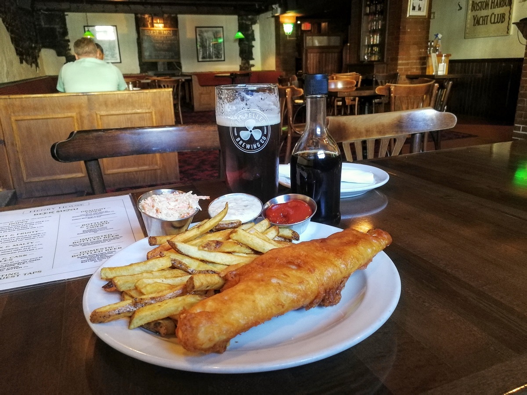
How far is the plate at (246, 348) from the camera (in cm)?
38.2
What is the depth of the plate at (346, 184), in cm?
71.8
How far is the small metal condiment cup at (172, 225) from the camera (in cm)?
45.6
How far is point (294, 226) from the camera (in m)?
0.452
